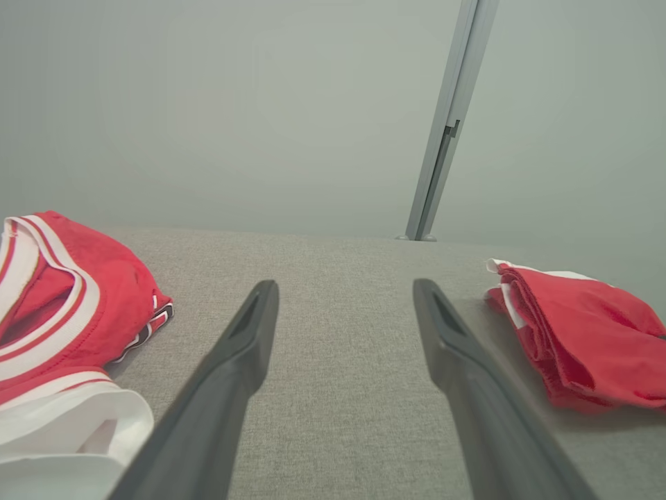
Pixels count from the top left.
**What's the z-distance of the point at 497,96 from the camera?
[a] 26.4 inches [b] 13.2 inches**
[a] 26.4 inches

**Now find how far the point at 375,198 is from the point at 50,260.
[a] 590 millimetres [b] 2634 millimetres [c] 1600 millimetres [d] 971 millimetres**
[a] 590 millimetres

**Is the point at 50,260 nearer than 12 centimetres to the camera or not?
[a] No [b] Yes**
[a] No

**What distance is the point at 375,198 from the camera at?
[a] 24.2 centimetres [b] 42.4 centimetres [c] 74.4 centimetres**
[c] 74.4 centimetres

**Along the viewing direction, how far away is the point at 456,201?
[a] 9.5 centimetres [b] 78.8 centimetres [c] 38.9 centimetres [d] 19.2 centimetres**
[b] 78.8 centimetres

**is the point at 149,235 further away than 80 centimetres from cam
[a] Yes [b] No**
[b] No

